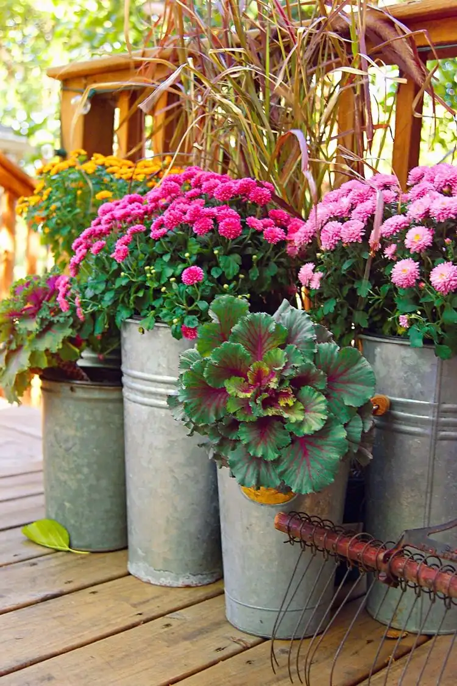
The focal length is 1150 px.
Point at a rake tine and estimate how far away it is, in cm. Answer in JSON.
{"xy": [282, 605], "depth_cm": 169.7}
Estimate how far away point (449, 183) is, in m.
1.70
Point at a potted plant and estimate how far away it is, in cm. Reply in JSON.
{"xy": [161, 321], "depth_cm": 186.3}
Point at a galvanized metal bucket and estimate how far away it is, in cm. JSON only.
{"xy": [164, 470], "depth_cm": 190.9}
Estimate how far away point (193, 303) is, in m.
1.83
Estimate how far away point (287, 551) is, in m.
1.74
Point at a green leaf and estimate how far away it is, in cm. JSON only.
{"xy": [314, 459], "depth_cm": 162.3}
